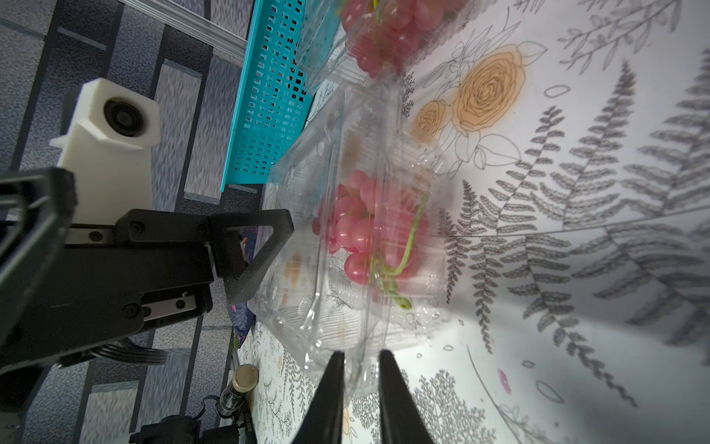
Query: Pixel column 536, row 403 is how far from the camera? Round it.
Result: It's roughly 4 inches from the lens.
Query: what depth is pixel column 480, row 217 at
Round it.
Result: I'd estimate 5 inches.
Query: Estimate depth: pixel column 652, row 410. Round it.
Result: It's roughly 3 inches from the lens.
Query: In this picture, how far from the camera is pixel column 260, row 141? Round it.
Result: 16 inches from the camera.
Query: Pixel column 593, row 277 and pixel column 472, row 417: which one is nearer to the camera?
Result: I'd say pixel column 593, row 277.
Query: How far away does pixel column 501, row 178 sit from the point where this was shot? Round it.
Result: 5 inches or so.
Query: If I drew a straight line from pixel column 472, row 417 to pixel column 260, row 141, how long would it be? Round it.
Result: ~17 inches
